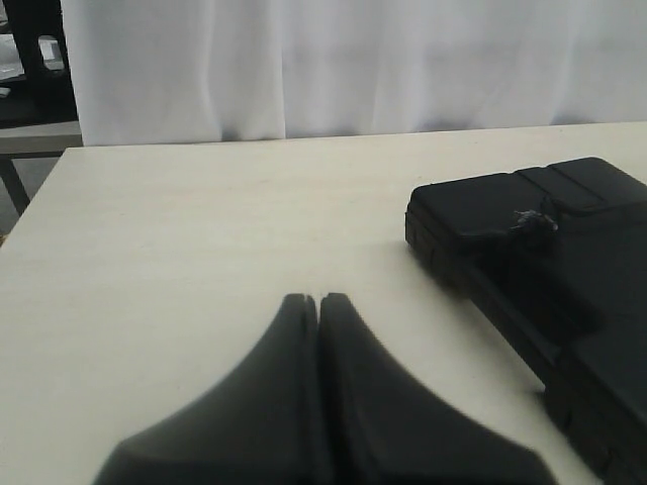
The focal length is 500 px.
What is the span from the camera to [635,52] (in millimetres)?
705

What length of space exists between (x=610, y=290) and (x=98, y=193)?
49.2 cm

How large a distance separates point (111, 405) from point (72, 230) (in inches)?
8.93

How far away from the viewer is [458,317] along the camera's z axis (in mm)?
390

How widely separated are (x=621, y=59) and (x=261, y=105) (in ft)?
1.674

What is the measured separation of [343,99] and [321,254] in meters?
0.292

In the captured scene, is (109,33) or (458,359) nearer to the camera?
(458,359)

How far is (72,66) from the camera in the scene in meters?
0.591

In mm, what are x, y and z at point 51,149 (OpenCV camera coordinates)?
(-358, -94, 665)

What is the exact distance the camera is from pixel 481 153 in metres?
0.656

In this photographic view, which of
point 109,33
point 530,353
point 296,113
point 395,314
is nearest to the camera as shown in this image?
point 530,353

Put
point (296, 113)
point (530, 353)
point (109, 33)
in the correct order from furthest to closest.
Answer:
point (296, 113) → point (109, 33) → point (530, 353)

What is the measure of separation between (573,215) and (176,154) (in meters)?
0.461

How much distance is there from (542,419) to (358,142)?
0.443 m

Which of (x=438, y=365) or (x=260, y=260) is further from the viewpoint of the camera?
(x=260, y=260)

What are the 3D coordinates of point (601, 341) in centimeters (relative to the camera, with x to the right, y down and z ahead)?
(15.9, 6.9, 28.7)

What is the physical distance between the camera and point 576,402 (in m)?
0.279

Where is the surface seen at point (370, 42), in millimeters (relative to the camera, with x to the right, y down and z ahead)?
(63, -227, 640)

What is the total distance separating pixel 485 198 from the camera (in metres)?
0.425

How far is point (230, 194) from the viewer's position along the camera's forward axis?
552 mm

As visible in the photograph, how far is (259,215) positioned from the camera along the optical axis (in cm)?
51.4

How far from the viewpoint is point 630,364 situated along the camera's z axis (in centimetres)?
27.3

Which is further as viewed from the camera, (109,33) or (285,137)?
(285,137)
